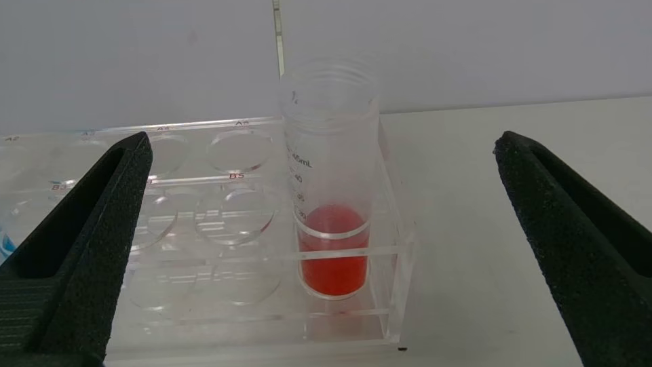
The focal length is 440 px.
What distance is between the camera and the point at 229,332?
0.23 meters

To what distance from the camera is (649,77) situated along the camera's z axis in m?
0.35

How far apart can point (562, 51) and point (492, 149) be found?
8.7 cm

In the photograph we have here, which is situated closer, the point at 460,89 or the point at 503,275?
the point at 503,275

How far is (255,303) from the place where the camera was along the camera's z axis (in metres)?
0.23

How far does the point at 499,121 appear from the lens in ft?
1.16

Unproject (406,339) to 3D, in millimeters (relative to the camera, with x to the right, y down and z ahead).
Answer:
(39, 76, 224)

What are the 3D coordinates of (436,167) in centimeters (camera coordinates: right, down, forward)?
(7.7, -1.2, 31.5)

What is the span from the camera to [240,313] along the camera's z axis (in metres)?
0.23

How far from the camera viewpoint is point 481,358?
216mm

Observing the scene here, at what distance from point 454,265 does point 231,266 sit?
0.13 m

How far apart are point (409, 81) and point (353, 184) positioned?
209 mm

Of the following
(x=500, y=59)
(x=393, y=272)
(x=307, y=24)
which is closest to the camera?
(x=393, y=272)

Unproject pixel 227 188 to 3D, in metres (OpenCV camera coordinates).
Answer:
(-0.064, 0.003, 0.280)

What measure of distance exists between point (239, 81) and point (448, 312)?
201 mm

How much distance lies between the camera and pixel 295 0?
0.897 feet

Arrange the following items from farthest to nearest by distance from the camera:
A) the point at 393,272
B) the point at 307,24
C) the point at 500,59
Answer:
1. the point at 500,59
2. the point at 307,24
3. the point at 393,272

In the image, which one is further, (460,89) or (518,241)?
(460,89)

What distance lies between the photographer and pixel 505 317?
0.764 feet

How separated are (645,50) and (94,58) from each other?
0.39m

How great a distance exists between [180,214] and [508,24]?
9.96 inches

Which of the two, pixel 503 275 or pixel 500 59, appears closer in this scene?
pixel 503 275

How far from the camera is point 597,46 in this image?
325mm
